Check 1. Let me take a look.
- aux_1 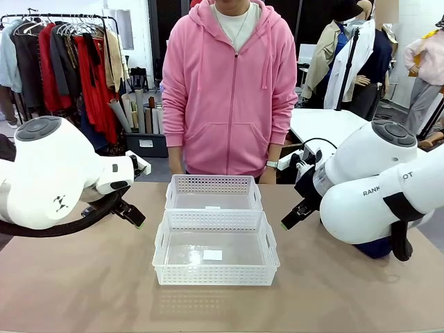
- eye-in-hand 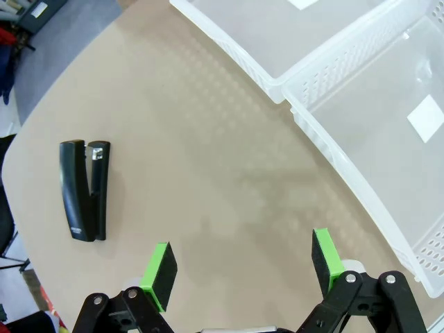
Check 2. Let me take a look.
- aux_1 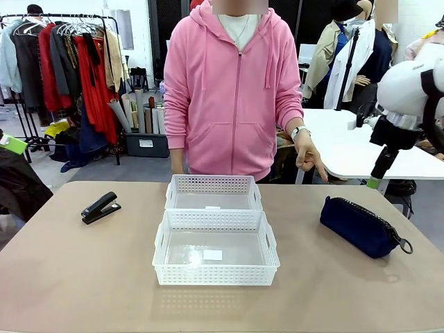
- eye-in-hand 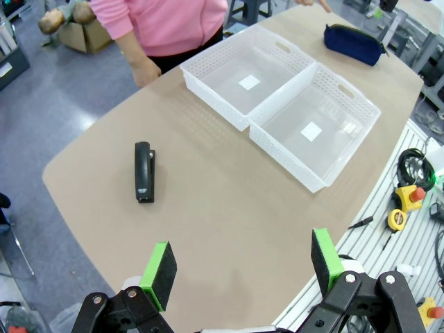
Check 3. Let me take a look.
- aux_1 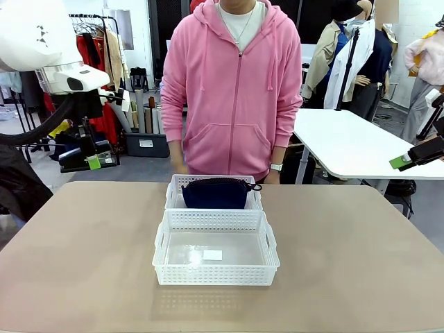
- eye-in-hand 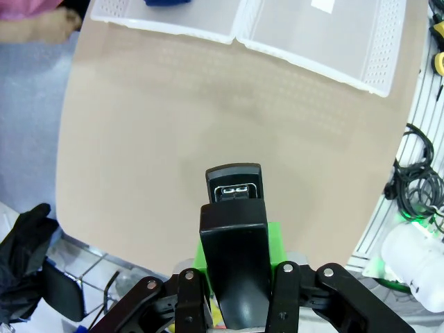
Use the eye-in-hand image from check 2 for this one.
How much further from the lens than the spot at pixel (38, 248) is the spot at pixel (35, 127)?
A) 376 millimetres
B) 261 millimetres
A
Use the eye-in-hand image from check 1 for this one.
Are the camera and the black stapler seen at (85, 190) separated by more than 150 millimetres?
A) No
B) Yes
B
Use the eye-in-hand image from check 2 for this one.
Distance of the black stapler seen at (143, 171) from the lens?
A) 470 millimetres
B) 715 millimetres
A
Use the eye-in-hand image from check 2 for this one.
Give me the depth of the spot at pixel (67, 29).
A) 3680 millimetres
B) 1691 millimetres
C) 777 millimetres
B
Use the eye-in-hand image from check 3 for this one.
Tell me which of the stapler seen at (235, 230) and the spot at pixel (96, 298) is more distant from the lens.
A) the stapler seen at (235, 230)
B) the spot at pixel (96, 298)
B
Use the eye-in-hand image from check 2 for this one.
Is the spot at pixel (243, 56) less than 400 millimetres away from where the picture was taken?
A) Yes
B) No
B
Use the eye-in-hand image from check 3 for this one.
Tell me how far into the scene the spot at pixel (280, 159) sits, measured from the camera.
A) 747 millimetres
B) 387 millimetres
B
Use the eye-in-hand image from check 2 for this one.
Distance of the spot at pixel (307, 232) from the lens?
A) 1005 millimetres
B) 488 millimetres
B
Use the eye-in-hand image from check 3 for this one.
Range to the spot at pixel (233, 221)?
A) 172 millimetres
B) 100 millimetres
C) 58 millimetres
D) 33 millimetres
B
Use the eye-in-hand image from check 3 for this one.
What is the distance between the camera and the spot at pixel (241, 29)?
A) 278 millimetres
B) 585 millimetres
A
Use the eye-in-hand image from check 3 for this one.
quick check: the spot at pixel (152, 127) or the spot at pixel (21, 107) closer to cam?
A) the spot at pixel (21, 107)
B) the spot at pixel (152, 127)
B
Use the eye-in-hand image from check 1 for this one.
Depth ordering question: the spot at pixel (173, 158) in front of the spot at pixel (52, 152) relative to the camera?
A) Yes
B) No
A
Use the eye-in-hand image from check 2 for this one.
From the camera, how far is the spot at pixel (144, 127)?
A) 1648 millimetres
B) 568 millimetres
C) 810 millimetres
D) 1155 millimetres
B
